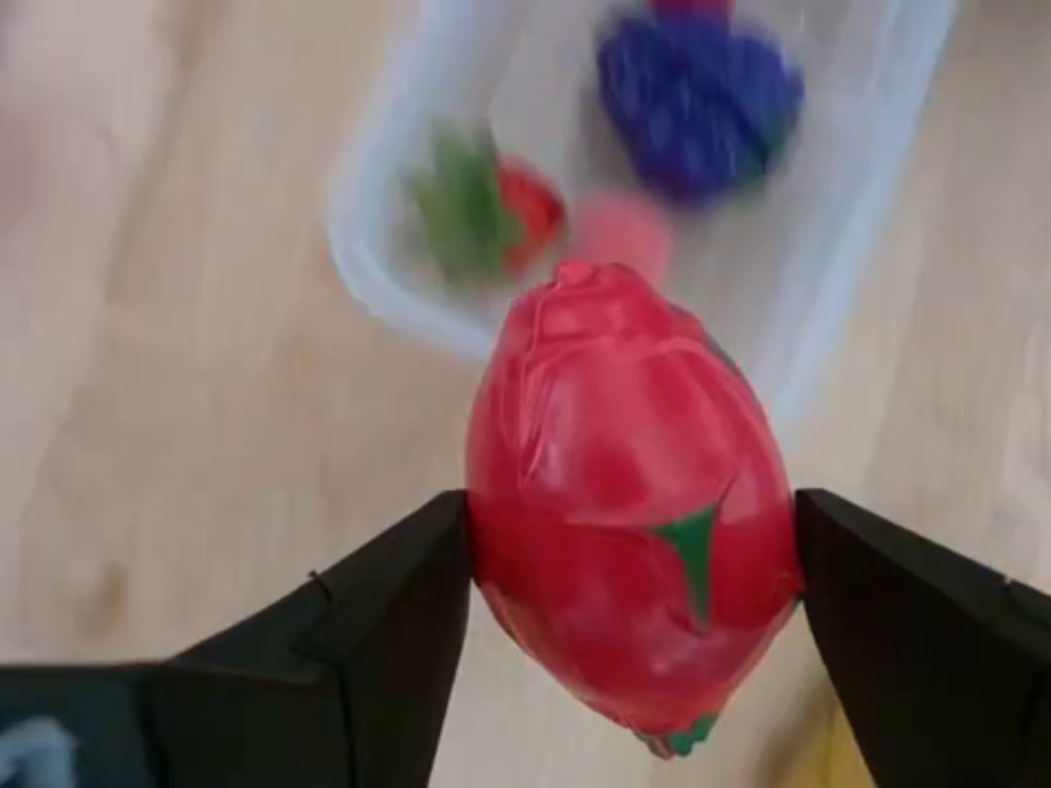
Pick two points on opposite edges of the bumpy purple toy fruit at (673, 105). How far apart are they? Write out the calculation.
Actual size ≈ 4.7 cm
Edge pixels: (615, 135), (780, 53)
Size in pixels = √((780 - 615)² + (135 - 53)²) = 184 px
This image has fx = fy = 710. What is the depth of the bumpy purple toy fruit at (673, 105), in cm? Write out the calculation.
Depth = focal length × actual size / size in pixels = 710 × 4.7 / 184 = 18.1 cm
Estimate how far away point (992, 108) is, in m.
0.246
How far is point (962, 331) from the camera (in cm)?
24.0
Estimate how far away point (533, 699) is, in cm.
20.8
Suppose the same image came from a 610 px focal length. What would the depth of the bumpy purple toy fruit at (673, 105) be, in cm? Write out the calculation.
Depth = focal length × actual size / size in pixels = 610 × 4.7 / 184 = 15.6 cm
